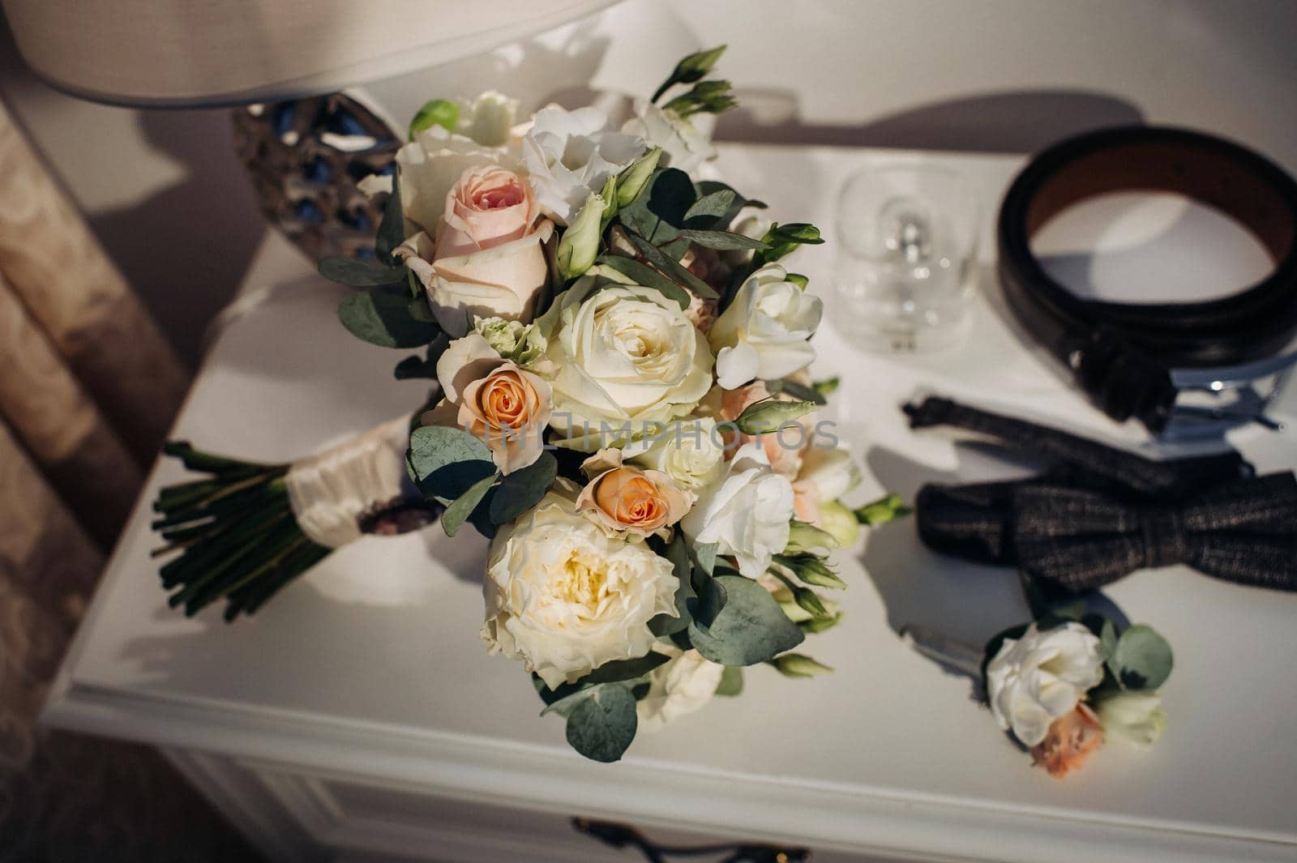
A grasp on the cream rose at pixel (571, 591) requires a jaw opening of about 0.075 m.
The bridal bouquet at pixel (572, 411) has a width of 0.259 m.
The bouquet stems at pixel (230, 534) is approximately 0.073 m in width.
The estimated width of the peach rose at pixel (483, 252) is 0.053 m.
In the real scene, the white satin ribbon wrap at pixel (349, 482) and the peach rose at pixel (483, 252) are separated by 0.203 m, point to point.
